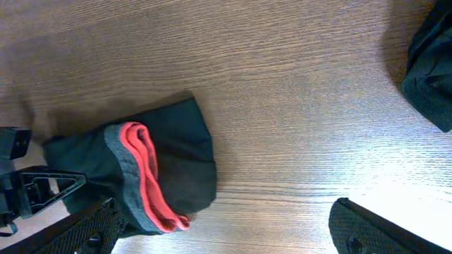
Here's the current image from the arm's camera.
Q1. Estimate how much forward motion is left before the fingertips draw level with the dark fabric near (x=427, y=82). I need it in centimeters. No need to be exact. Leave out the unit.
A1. 16

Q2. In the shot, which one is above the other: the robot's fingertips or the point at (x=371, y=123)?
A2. The point at (x=371, y=123)

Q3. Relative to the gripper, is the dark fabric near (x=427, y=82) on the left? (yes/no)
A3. No

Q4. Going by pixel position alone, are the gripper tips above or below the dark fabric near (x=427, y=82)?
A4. Below

